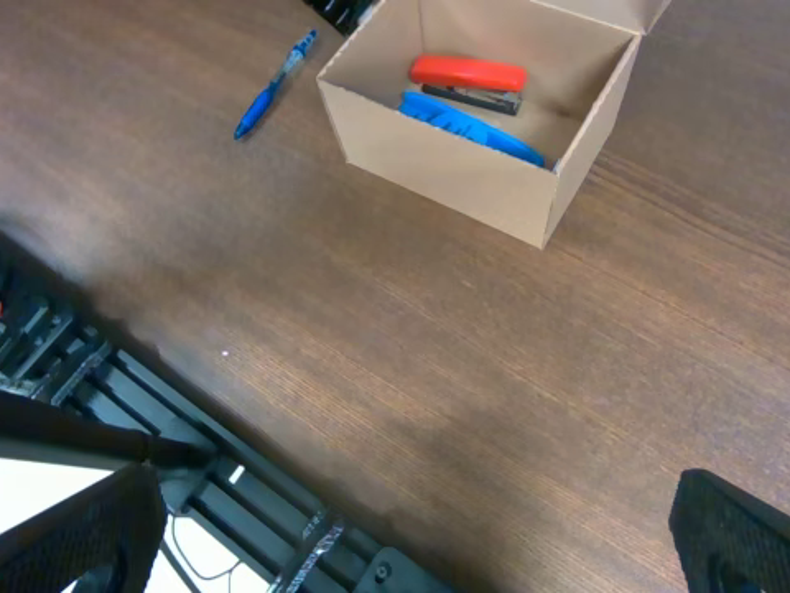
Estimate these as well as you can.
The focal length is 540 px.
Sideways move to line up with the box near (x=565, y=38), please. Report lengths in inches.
right by 4.3 in
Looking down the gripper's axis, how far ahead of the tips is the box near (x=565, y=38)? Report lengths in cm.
38.2 cm
